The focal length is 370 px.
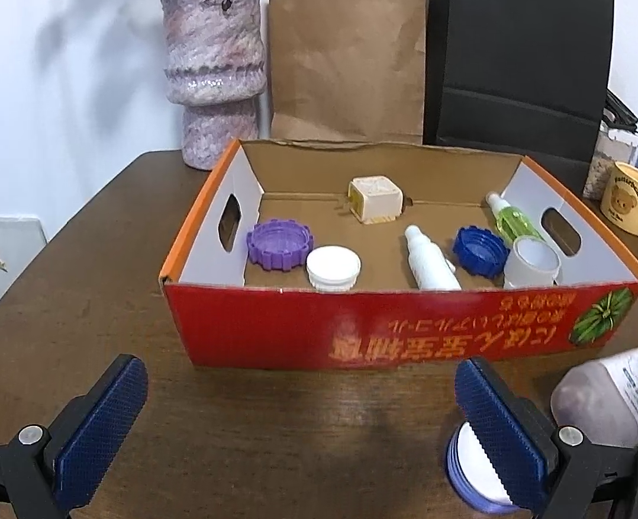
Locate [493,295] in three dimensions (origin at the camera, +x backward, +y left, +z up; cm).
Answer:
(-17.8, -9.3, -2.0)

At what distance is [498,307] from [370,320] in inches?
2.89

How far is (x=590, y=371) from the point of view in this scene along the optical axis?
0.527 ft

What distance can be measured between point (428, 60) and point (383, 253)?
0.280m

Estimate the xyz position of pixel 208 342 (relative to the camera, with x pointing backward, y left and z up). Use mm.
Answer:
(-197, 63, -47)

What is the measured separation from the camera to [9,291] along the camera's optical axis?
0.249 meters

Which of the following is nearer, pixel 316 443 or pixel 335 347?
pixel 316 443

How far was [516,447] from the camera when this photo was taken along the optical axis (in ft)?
0.223

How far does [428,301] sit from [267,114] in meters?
0.430

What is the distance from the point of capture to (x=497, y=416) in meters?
0.080

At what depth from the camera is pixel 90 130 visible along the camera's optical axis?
525 mm

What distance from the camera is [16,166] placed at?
560 mm

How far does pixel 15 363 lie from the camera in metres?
0.191

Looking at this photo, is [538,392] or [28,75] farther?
[28,75]

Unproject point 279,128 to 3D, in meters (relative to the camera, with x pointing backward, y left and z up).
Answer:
(-0.472, 0.052, 0.177)

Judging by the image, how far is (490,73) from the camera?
36.3 cm

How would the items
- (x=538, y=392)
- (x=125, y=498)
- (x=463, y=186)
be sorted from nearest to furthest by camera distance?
(x=125, y=498), (x=538, y=392), (x=463, y=186)

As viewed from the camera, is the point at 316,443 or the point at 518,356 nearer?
the point at 316,443

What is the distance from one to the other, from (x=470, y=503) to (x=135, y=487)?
17.2 cm

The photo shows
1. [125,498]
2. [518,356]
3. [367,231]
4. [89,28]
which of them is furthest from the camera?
[89,28]

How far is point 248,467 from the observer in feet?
0.538

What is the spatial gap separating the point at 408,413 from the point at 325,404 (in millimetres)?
48
